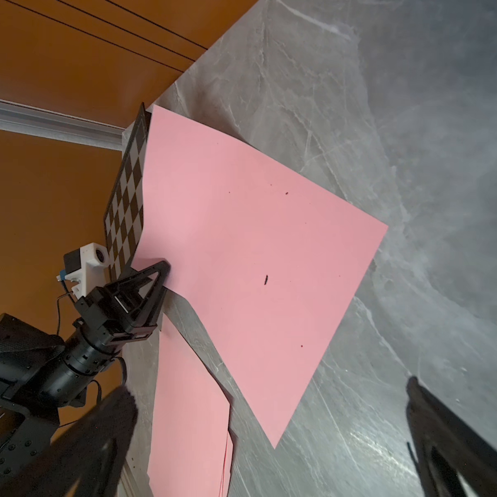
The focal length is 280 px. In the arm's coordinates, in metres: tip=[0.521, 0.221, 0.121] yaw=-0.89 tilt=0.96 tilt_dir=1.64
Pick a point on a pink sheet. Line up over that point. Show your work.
Pink sheet: pixel (267, 247)
Going straight down, the gripper lands at: (406, 339)
Gap right in the image ≈ -0.123 m
Gap up in the image ≈ 0.051 m
Image right, in the arm's axes = (cos(yaw), sin(yaw)) = (cos(-0.89), sin(-0.89)) = (0.629, -0.777)
Image up, in the arm's axes = (-sin(yaw), cos(yaw)) = (0.777, 0.629)
Move = gap right · image right + gap up · image up = -0.123 · (0.629, -0.777) + 0.051 · (0.777, 0.629) = (-0.038, 0.128) m
New position = tip + move = (0.521, 0.221) + (-0.038, 0.128) = (0.483, 0.349) m
Distance to move = √((-0.038)² + 0.128²) = 0.134 m
Already lined up (within 0.02 m)? 0.134 ≥ 0.02, so no
